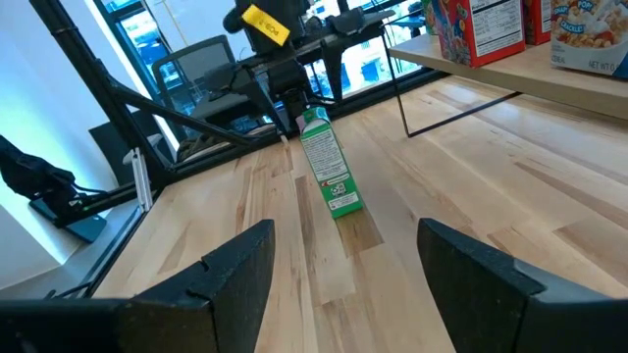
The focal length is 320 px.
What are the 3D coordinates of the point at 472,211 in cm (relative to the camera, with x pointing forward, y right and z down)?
(33.2, 15.9, 3.6)

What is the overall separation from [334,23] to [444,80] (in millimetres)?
464

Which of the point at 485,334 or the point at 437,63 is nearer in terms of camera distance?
the point at 485,334

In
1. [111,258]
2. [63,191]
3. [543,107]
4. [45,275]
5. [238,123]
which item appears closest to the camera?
[543,107]

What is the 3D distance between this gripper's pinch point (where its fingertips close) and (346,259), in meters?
0.239

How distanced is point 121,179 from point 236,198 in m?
3.689

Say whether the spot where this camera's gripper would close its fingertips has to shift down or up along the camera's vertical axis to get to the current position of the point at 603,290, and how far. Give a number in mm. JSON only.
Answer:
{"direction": "down", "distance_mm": 61}

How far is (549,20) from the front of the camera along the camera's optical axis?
0.245 metres

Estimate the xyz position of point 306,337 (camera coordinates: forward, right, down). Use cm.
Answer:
(27.2, -1.2, 13.8)

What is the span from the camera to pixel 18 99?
9.078 feet

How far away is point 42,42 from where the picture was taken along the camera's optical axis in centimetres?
293.8

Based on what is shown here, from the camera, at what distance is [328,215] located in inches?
16.50

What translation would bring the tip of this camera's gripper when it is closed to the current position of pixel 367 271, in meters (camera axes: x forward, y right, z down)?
(0.203, 0.036, 0.074)

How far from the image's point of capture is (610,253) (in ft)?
0.791

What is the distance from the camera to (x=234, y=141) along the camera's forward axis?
2.415ft

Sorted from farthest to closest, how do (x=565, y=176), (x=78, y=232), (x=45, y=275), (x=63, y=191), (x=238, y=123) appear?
1. (x=78, y=232)
2. (x=45, y=275)
3. (x=238, y=123)
4. (x=63, y=191)
5. (x=565, y=176)

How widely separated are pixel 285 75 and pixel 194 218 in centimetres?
33.6

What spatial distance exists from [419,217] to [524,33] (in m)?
0.196

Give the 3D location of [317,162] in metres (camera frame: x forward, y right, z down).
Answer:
(0.365, -0.003, -0.017)

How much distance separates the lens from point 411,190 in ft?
1.313

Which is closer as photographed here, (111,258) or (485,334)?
(485,334)

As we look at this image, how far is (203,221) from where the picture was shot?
531mm

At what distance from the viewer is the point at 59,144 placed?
3026mm

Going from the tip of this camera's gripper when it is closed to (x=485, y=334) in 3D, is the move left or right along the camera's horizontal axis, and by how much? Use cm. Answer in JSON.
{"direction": "right", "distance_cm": 2.6}

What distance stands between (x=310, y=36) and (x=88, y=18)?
375.0cm

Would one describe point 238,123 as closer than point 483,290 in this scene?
No

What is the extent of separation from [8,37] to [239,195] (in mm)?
3786
